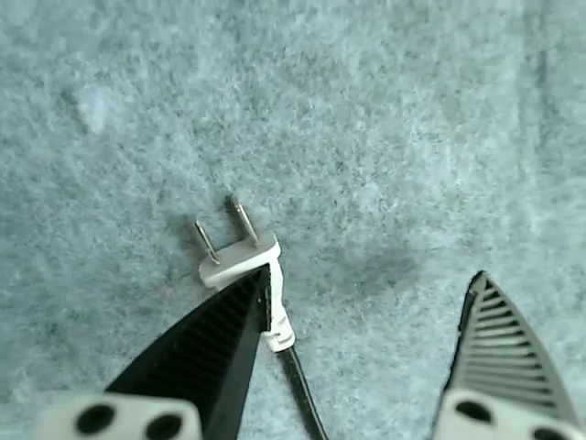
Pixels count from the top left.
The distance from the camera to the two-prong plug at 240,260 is 11.7 centimetres.
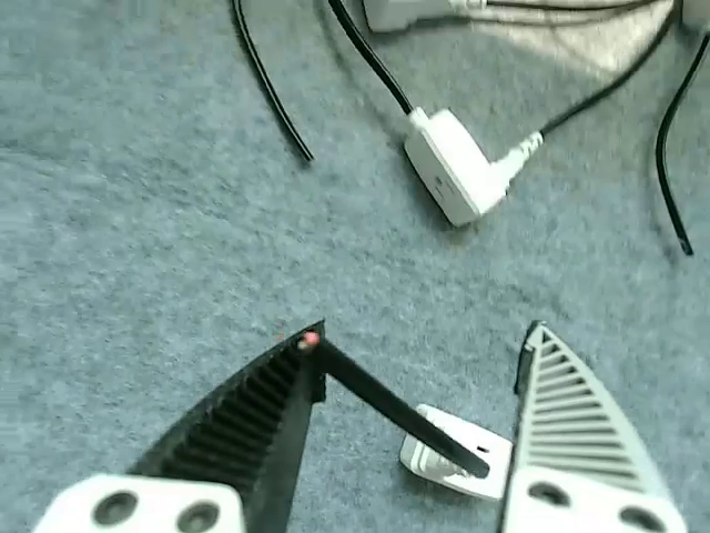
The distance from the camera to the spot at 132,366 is 22.4 centimetres.
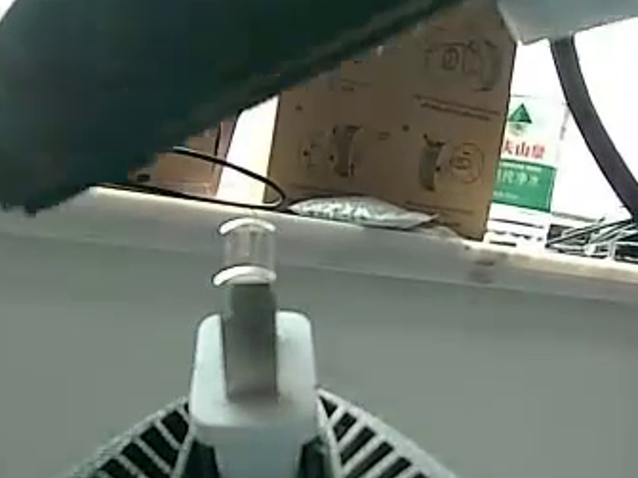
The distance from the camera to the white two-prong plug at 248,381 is 11.9 centimetres.
